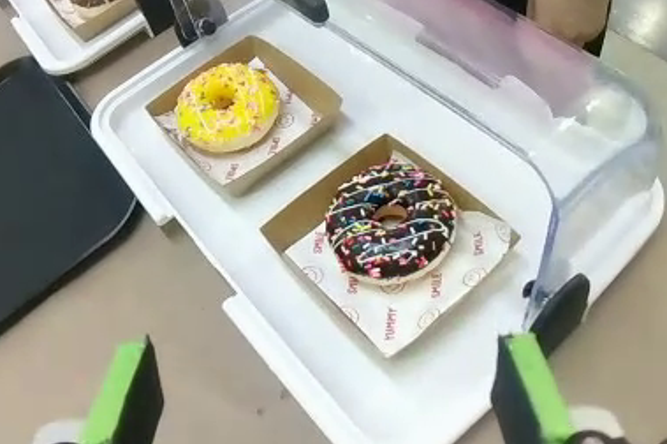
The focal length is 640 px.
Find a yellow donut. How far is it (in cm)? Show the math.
Location: (227, 106)
Endpoints: (176, 108), (278, 108)
Apparent span = 278 - 176 = 102 px
Actual span: about 9.2 cm
Distance = focal length * actual span / apparent span = 640 * 9.2 / 102 = 57.7 cm
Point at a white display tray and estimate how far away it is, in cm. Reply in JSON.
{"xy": [393, 413], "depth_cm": 38.5}
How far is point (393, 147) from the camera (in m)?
0.494
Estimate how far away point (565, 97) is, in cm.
31.1
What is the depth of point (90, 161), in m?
0.600
